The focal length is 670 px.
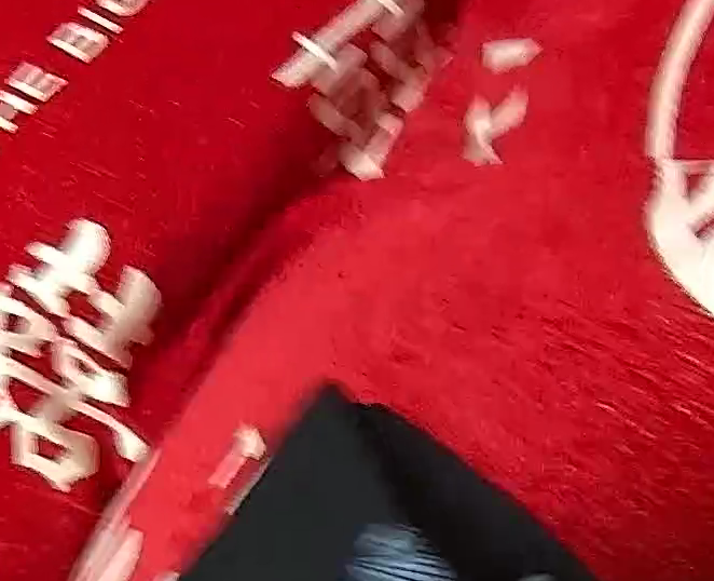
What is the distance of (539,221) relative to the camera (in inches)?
9.65

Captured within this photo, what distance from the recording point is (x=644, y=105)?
25.1 cm

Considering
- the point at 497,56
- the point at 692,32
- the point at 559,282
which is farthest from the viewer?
the point at 497,56

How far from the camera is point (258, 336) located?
41.2 centimetres

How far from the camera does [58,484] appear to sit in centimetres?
45.8

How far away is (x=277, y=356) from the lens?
1.154 feet

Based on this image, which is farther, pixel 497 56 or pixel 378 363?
pixel 497 56

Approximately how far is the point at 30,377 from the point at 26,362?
12mm

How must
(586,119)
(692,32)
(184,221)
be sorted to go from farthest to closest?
(184,221) → (586,119) → (692,32)

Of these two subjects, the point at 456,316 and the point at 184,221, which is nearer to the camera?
the point at 456,316

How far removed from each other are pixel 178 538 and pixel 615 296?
9.13 inches

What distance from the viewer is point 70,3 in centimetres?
49.7

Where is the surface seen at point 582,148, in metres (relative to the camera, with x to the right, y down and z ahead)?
(0.097, -0.067, 0.279)

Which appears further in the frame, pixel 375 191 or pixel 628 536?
pixel 375 191

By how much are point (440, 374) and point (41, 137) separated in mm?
407

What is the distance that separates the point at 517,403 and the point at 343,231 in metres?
0.276

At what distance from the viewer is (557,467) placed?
0.505ft

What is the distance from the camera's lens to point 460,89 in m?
0.442

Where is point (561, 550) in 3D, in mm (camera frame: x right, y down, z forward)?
(45, 56, 133)

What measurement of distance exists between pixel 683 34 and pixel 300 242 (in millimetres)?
304

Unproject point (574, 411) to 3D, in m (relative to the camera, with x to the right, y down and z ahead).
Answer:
(0.055, 0.030, 0.161)

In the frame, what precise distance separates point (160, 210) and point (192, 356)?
110 mm

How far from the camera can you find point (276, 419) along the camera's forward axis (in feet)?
0.952
